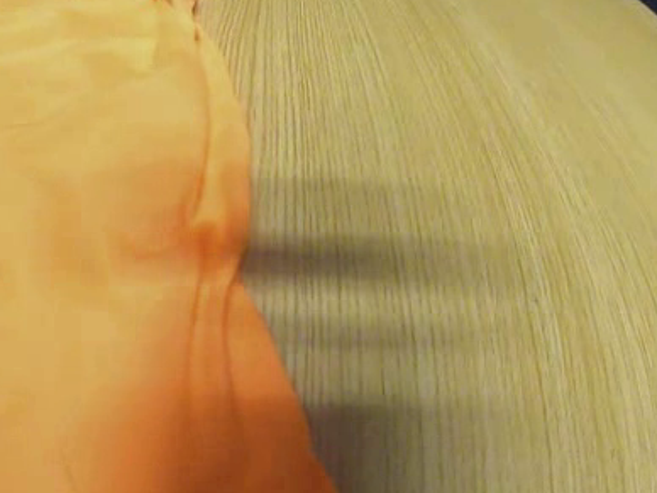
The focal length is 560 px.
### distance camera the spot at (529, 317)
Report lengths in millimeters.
192

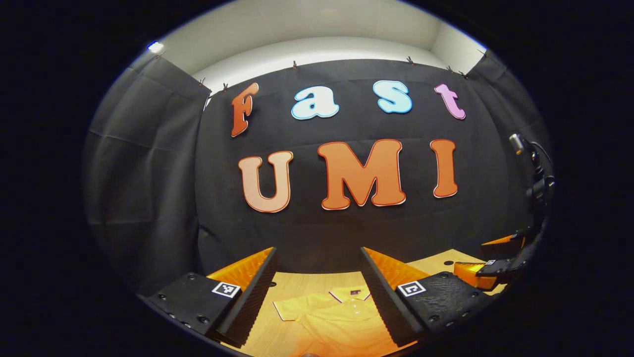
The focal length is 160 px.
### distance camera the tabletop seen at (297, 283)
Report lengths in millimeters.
602

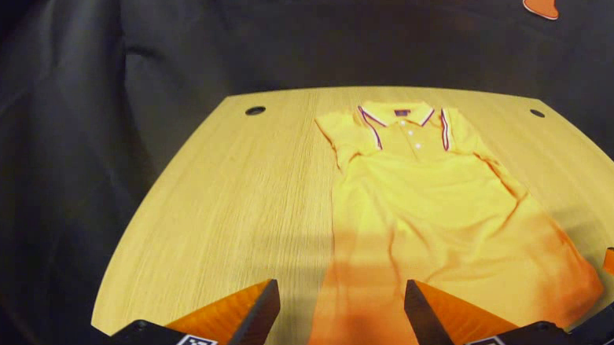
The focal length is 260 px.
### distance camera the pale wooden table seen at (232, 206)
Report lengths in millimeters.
314

